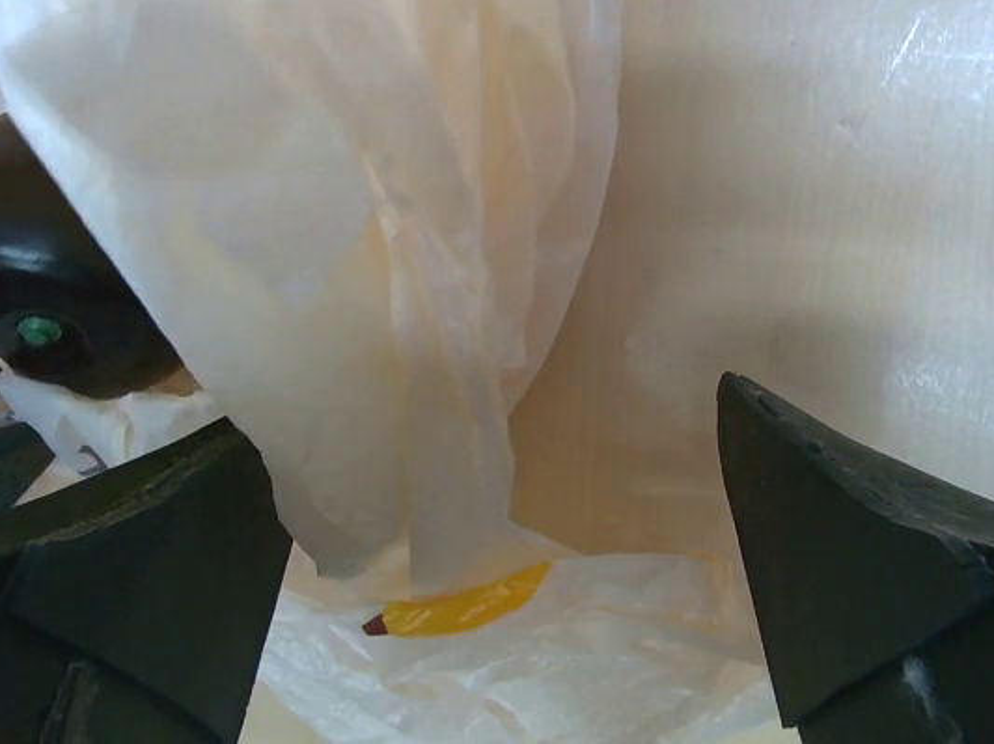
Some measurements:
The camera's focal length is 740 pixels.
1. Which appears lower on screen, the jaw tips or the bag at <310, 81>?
the jaw tips
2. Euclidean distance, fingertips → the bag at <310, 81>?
7.7 cm
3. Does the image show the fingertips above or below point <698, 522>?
above
